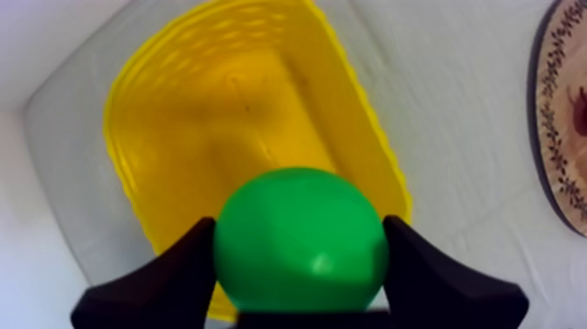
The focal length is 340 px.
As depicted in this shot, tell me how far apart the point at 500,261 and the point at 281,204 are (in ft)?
1.080

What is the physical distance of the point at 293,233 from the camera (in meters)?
0.106

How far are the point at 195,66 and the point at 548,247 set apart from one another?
0.431m

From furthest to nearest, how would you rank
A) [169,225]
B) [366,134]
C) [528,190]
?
[528,190]
[169,225]
[366,134]

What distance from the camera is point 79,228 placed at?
38.6 centimetres

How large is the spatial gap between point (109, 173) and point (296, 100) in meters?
0.240

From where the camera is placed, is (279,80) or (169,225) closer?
(169,225)

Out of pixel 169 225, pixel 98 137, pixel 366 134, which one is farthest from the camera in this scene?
pixel 98 137

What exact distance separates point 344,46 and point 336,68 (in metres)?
0.108

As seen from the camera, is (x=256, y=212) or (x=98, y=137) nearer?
(x=256, y=212)

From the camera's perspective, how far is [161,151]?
0.949ft

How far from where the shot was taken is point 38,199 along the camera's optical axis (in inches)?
15.27

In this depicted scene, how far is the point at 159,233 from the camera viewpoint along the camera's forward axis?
25.4 centimetres

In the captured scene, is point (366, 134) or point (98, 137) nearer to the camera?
point (366, 134)

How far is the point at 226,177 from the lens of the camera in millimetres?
330

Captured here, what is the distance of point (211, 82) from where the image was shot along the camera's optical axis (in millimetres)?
312

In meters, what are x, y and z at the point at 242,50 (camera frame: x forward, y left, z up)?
(0.299, 0.047, 0.108)

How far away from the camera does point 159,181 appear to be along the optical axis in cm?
27.8

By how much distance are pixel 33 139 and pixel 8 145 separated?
2.22 inches

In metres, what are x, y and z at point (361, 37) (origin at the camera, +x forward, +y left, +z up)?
(0.308, -0.066, 0.126)

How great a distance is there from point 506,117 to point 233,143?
28.1 centimetres

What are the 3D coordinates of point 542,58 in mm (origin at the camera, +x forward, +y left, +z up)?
(268, -261, 113)

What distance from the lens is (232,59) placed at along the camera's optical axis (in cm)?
30.7
